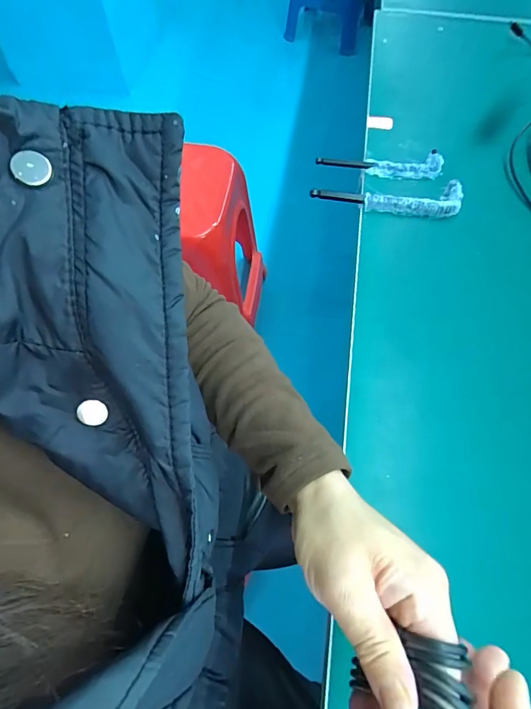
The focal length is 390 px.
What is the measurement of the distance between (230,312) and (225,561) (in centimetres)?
24.2

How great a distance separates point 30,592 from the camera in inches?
6.17

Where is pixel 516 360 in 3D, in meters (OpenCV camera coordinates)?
(0.336, 0.009, 0.524)

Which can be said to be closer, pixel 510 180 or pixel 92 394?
pixel 92 394

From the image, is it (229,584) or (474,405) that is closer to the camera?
(229,584)

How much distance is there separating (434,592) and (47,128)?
0.816 feet

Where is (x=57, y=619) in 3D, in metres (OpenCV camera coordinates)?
(-0.086, 0.110, 0.162)

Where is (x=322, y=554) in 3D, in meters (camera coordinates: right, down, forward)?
(0.030, 0.104, 0.204)

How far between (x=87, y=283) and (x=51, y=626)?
0.14 m

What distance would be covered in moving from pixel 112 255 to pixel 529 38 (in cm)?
92.2

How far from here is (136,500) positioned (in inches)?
6.37

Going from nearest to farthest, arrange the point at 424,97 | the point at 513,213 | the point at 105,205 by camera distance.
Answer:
the point at 105,205
the point at 513,213
the point at 424,97

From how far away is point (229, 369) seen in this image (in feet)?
0.98

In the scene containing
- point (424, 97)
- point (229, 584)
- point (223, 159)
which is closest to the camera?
point (229, 584)

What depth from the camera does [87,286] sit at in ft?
0.39

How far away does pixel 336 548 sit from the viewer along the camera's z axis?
203mm

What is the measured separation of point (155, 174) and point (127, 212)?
17 millimetres

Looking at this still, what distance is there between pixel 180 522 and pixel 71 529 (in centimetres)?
5.4

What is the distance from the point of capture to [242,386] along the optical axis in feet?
0.94

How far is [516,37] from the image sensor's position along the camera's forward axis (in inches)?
27.02

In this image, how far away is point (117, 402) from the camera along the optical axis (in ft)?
0.47

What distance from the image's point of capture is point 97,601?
0.18 m

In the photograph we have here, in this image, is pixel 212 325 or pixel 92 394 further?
pixel 212 325
